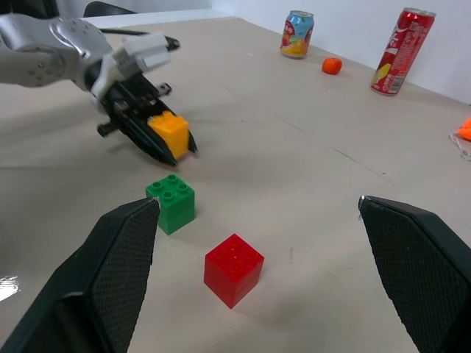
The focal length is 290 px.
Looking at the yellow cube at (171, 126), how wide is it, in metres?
Probably around 0.029 metres.
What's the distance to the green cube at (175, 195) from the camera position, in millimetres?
That's 242 millimetres.
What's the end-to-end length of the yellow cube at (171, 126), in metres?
Maybe 0.045 metres.
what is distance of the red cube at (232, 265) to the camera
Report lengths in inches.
I'd say 7.7 inches.
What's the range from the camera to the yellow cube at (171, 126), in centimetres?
About 29.1 centimetres.
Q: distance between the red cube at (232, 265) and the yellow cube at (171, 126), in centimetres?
Roughly 15.7 centimetres.
